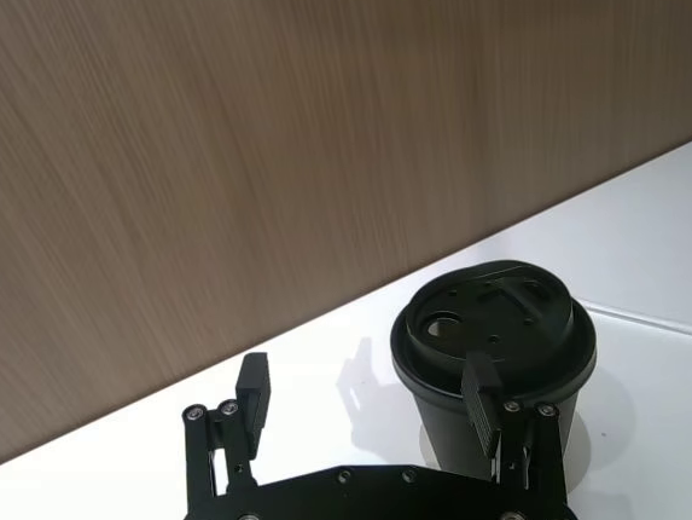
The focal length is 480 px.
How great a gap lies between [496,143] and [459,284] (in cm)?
25.9

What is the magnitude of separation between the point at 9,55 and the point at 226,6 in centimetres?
12.6

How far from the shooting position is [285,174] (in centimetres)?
36.2

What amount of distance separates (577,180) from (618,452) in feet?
1.12

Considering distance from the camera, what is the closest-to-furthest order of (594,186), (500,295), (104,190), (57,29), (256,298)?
(500,295) → (57,29) → (104,190) → (256,298) → (594,186)

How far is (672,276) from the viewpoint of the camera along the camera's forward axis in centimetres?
36.6

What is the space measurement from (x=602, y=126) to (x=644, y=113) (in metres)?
0.07

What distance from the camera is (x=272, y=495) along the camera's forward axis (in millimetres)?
111

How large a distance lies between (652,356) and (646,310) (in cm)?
4.9

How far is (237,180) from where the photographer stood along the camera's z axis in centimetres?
34.7

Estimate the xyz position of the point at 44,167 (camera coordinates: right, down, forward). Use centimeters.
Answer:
(-18.4, -5.6, 28.9)

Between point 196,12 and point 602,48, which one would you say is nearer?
point 196,12

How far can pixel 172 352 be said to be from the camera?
1.222 ft

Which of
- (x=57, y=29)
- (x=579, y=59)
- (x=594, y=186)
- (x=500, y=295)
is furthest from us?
(x=594, y=186)

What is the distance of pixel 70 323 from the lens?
1.082 ft

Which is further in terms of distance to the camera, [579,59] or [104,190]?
[579,59]

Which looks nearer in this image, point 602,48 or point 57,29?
point 57,29

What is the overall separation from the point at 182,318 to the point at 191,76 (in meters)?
0.17

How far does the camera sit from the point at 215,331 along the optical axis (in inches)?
15.08

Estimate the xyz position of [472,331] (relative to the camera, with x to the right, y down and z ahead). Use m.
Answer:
(0.053, 0.030, 0.197)

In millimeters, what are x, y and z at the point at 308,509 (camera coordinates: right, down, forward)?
(-9, 57, 107)

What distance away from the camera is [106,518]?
0.921 feet

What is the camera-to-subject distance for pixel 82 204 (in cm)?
30.7
